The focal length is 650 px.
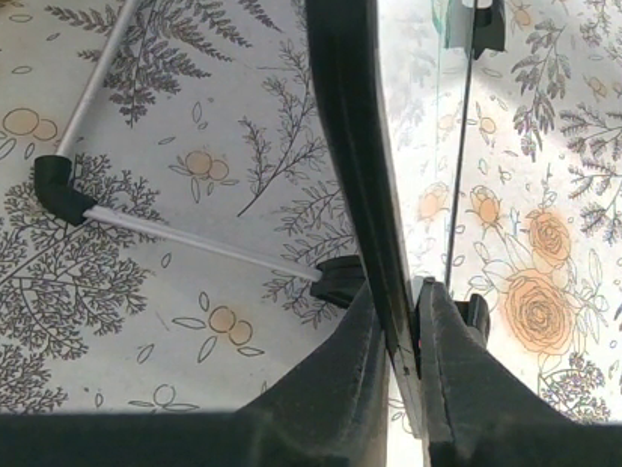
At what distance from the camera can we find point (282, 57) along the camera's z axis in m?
0.286

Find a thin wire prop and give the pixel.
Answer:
(97,71)

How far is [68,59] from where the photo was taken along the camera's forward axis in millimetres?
250

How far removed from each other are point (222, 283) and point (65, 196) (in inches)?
2.31

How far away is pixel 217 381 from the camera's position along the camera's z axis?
22.9cm

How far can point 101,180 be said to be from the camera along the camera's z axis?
0.784 ft

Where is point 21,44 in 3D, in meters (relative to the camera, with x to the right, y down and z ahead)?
(-0.101, -0.068, 0.246)

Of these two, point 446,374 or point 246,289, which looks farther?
point 246,289

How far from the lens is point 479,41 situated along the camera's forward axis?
0.314m

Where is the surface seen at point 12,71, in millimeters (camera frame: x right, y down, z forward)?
(-102, -57, 241)

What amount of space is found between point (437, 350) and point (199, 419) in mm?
68

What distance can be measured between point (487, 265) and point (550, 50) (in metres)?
0.155

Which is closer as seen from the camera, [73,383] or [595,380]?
[73,383]

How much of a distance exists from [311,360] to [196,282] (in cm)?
14.6

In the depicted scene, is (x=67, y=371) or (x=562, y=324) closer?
(x=67, y=371)

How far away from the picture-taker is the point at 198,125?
0.852 feet

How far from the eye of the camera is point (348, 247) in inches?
10.44

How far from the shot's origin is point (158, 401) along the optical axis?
0.220 m
